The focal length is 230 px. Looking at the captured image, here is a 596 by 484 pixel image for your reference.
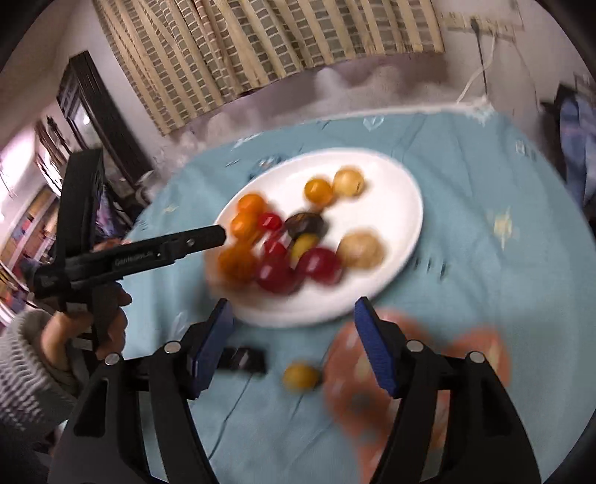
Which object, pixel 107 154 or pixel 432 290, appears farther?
pixel 107 154

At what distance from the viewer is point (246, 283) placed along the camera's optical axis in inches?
9.20

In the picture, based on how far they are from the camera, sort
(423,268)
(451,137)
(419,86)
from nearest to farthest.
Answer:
(423,268) < (451,137) < (419,86)

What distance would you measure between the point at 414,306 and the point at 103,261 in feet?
0.745

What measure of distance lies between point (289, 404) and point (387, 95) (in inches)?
39.92

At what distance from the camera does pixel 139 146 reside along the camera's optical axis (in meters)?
1.263

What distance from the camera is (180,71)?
2.563 feet

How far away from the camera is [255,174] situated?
1.320 ft

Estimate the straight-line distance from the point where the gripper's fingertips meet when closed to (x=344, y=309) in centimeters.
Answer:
4.6

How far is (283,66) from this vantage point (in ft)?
2.134

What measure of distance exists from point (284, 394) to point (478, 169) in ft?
1.085

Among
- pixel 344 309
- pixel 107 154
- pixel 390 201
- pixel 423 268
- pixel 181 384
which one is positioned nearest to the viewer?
pixel 181 384

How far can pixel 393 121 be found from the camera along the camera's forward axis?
363 mm

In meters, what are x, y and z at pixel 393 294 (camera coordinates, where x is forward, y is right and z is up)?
(0.180, 0.084, -0.043)

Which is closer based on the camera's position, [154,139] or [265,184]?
[265,184]

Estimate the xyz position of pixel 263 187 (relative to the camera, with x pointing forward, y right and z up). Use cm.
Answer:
(33.6, -4.8, 8.5)

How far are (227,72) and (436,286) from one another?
91.7cm

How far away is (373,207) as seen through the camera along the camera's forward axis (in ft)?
0.806

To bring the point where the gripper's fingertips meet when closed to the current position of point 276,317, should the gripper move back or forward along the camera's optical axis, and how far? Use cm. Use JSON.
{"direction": "forward", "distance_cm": 4.6}

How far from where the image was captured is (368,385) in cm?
14.0

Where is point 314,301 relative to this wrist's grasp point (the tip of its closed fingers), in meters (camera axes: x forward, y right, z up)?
(0.071, 0.016, -0.015)

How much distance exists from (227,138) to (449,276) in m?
1.229

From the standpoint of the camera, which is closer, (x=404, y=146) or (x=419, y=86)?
(x=404, y=146)

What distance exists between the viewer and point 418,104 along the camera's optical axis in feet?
2.345

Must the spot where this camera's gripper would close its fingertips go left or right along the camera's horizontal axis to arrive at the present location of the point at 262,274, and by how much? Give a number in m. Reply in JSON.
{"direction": "left", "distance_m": 0.030}

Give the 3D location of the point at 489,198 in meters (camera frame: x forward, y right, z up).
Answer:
(0.182, 0.215, 0.049)

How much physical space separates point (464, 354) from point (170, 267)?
0.393 metres
